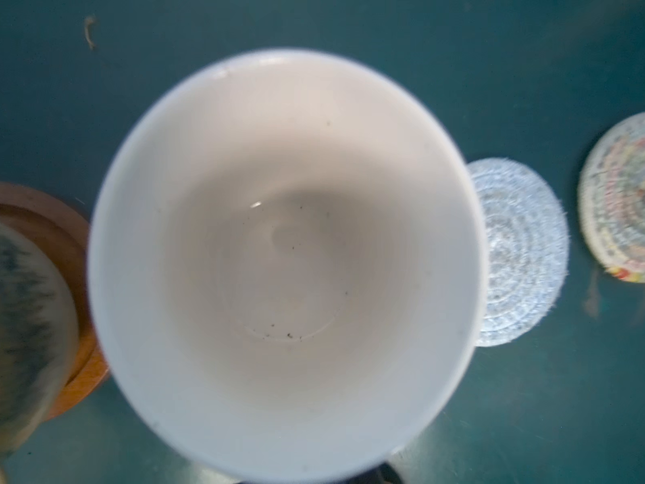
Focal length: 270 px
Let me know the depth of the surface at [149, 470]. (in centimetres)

13.5

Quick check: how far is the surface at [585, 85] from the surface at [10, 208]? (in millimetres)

323

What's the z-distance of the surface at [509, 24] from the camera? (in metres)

0.174

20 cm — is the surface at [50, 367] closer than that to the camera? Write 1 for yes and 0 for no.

1

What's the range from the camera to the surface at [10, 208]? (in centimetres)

12.5

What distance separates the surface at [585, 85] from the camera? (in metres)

0.181

